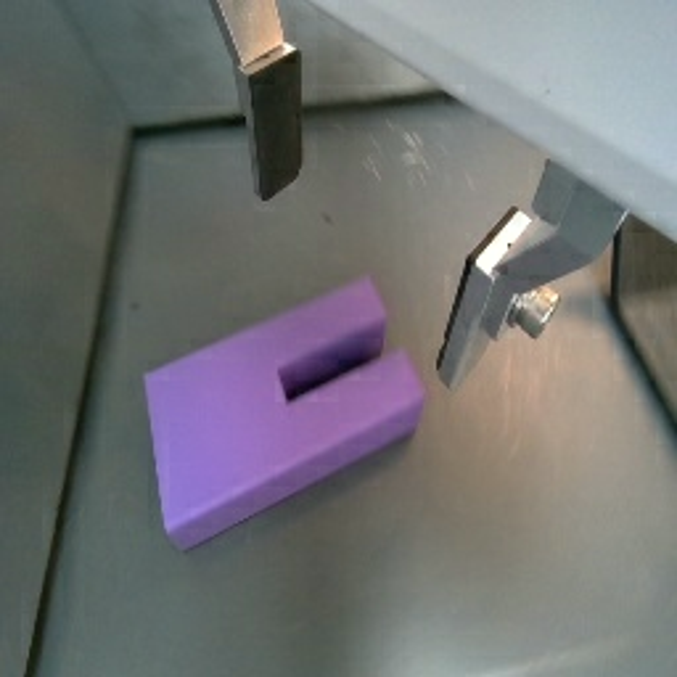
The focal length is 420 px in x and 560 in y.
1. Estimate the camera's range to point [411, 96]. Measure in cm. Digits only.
28.0
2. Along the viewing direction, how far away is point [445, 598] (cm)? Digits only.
14.6
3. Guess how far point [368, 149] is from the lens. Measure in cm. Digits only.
26.4
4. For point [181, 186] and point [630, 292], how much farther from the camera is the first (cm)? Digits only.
5.2
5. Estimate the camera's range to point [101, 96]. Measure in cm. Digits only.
24.9
